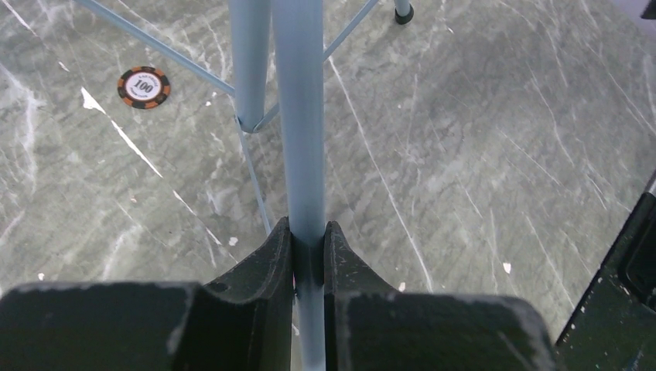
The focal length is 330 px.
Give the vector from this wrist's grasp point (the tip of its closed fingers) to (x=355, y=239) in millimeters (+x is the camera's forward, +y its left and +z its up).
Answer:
(131, -30, -26)

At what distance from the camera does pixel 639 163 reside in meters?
0.381

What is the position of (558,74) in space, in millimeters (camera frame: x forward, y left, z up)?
(395, -276, 135)

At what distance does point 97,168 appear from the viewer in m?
0.253

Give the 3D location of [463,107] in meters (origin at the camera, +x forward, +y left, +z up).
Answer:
(0.348, -0.143, 0.084)

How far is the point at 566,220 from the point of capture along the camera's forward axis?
33.4cm

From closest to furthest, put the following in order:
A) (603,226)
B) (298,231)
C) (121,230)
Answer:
(298,231) < (121,230) < (603,226)

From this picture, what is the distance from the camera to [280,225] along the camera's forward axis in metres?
0.133

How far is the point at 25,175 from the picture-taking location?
24.1 cm

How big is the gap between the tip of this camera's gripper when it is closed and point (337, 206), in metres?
0.137

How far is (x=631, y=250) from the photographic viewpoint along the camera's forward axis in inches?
13.23

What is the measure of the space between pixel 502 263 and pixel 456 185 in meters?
0.083

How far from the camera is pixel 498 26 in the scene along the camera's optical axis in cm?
39.7

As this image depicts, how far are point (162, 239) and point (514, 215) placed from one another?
313 mm

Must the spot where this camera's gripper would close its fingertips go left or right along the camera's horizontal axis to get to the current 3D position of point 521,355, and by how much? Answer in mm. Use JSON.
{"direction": "right", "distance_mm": 24}

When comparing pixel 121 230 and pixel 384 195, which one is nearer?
pixel 121 230

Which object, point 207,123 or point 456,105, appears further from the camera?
point 456,105

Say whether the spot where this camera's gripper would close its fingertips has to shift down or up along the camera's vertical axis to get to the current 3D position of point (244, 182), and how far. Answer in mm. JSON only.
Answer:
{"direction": "up", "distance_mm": 22}

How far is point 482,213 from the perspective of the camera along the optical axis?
315 millimetres

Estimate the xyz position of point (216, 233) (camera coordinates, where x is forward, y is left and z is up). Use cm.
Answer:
(25.8, 8.6, -3.6)

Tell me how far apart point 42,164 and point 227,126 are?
13.6cm

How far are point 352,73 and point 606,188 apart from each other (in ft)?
0.993

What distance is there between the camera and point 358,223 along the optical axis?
28.5 cm

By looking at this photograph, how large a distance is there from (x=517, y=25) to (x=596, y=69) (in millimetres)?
116

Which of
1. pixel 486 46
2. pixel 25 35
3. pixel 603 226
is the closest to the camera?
pixel 25 35

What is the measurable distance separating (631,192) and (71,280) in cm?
53.4

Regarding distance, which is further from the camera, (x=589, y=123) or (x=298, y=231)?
(x=589, y=123)
